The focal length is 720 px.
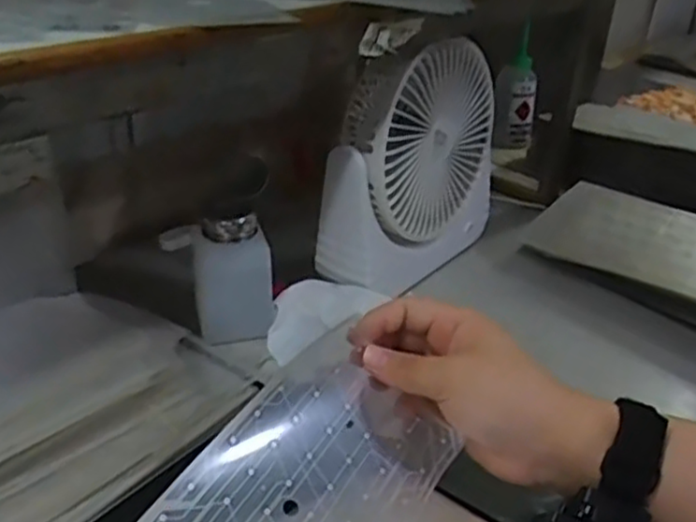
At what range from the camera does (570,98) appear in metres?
0.779

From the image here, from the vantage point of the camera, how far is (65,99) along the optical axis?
0.304 meters

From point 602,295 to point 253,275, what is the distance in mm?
306

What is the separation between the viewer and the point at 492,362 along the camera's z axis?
1.267 ft

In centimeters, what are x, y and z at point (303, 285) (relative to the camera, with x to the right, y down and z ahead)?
(-3.6, 2.0, 59.0)

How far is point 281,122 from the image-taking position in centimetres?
76.2

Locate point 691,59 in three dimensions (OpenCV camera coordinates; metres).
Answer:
(0.826, -0.484, 1.690)

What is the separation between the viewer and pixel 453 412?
38.5cm

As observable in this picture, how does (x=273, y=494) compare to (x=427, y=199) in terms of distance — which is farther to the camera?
(x=427, y=199)

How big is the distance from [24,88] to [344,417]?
0.232 metres

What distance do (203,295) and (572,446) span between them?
29.0 cm

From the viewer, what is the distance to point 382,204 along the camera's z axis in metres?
0.552

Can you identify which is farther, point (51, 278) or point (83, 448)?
point (51, 278)

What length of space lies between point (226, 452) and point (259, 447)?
0.018 meters

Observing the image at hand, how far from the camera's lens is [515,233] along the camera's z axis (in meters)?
0.681

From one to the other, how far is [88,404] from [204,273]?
14.5cm

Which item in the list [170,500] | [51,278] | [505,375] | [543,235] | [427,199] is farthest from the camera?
[543,235]

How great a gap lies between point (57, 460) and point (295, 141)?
45.7 centimetres

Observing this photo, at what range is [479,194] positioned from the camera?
67.4cm

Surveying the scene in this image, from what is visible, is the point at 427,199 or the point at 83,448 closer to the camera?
the point at 83,448

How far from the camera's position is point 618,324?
589 millimetres

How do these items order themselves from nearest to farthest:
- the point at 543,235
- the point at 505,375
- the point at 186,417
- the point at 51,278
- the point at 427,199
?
the point at 505,375
the point at 186,417
the point at 51,278
the point at 427,199
the point at 543,235

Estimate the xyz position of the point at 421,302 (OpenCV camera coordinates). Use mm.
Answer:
(44, 25, 424)
